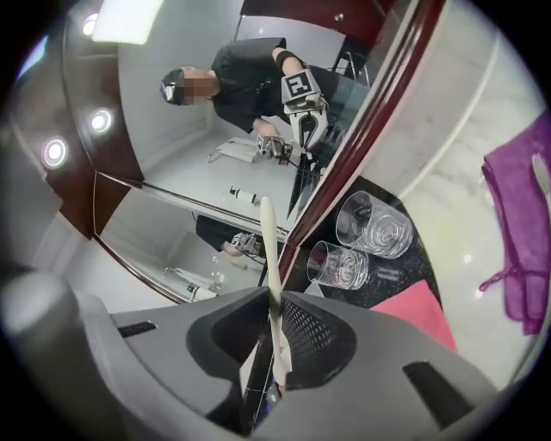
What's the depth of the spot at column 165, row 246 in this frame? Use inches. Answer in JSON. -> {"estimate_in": 56.7}
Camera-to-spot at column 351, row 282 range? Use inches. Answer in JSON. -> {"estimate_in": 7.8}
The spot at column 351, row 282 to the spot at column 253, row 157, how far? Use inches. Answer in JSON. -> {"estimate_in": 46.3}
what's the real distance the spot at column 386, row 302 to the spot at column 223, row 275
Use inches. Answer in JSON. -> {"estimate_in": 66.8}
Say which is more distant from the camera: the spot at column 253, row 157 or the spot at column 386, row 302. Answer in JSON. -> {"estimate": "spot at column 253, row 157"}
